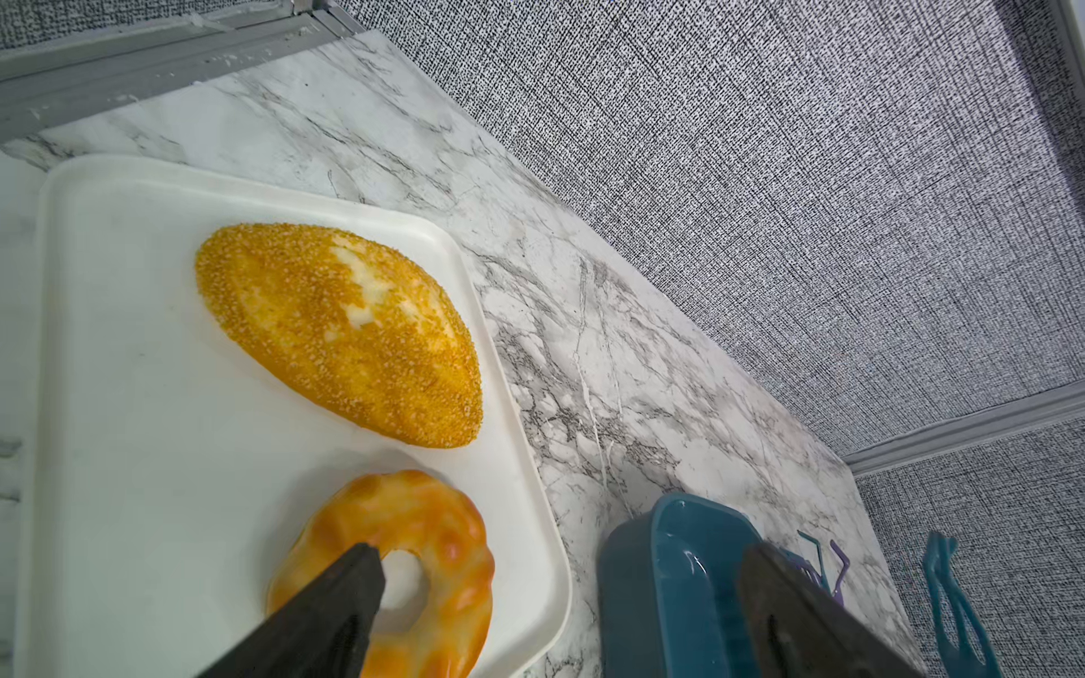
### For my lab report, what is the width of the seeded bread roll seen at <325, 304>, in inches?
I'd estimate 3.4 inches.

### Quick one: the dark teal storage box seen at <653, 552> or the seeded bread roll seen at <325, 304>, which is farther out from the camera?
The dark teal storage box.

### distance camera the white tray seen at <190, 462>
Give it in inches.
Approximately 6.7 inches.

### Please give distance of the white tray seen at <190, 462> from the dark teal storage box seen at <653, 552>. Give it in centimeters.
24.5 centimeters

